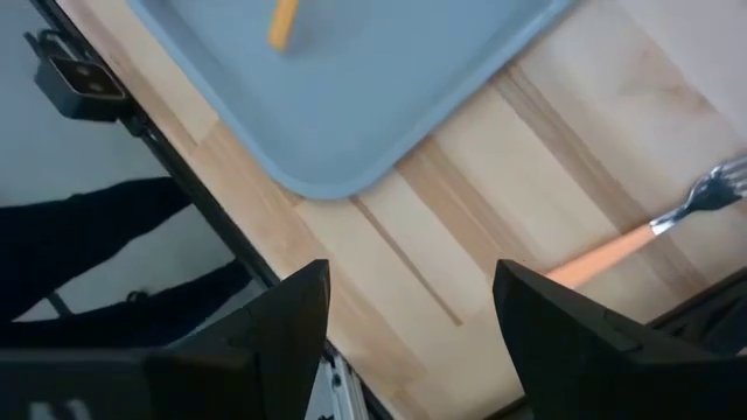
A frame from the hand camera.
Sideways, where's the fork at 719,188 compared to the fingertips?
right: 20.3 centimeters
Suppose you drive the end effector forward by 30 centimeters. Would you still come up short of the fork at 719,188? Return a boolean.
false
